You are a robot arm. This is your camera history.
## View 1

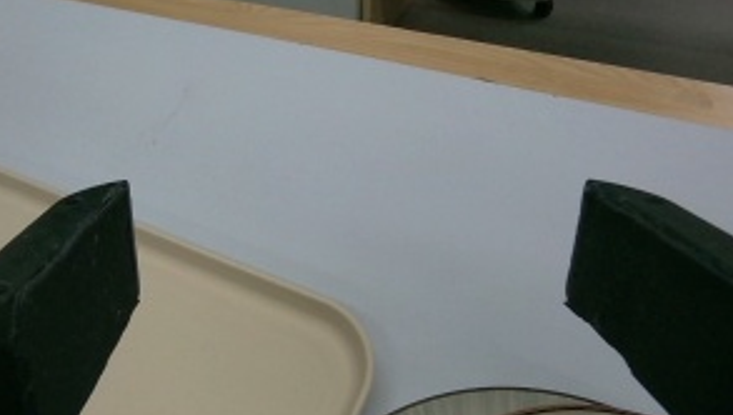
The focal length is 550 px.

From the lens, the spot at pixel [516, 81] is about 17 inches away.
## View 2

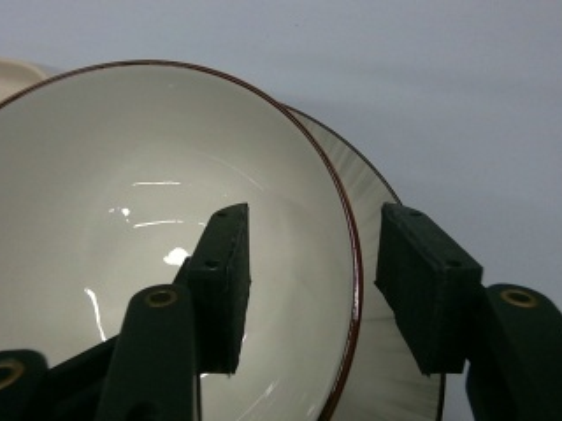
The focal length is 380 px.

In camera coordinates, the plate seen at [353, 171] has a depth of 5 inches.
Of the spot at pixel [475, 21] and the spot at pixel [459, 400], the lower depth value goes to the spot at pixel [459, 400].
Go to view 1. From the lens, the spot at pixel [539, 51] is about 62 inches away.
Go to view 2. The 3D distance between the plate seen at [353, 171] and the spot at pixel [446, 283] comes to 3 inches.
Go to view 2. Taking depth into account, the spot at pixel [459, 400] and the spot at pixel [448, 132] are 4 inches apart.
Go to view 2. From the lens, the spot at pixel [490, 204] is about 6 inches away.
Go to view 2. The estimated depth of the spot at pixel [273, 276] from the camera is 6 inches.
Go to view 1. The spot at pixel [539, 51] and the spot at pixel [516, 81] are 49 inches apart.
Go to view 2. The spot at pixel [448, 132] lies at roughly 7 inches from the camera.
